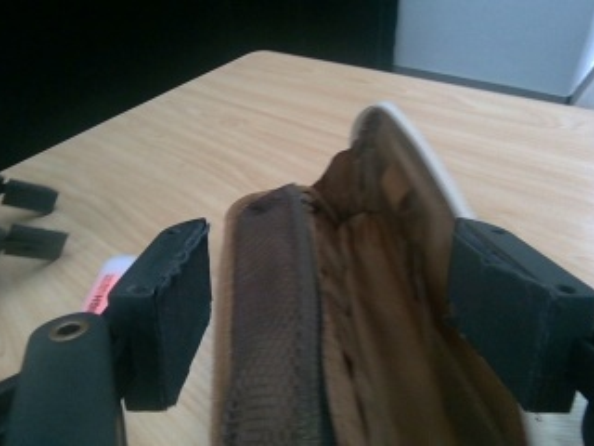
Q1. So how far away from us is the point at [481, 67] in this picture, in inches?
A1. ~67 in.

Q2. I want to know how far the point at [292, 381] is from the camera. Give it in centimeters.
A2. ~18 cm.

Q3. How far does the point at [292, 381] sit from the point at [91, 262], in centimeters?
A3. ~21 cm.

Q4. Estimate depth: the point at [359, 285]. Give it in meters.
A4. ~0.25 m.

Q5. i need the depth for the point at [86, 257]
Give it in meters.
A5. ~0.32 m.

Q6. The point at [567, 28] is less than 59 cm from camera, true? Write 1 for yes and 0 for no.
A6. 0

